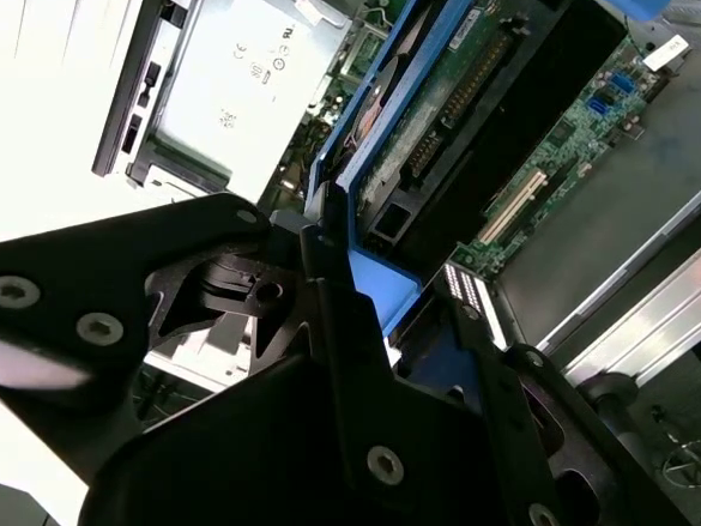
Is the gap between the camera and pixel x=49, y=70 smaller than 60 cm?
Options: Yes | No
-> Yes
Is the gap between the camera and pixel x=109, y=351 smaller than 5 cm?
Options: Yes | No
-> No
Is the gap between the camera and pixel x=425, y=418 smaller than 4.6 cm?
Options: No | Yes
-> No
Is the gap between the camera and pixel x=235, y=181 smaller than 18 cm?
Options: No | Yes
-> No
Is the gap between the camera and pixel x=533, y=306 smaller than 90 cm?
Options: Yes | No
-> Yes
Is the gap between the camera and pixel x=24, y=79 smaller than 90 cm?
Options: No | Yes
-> Yes
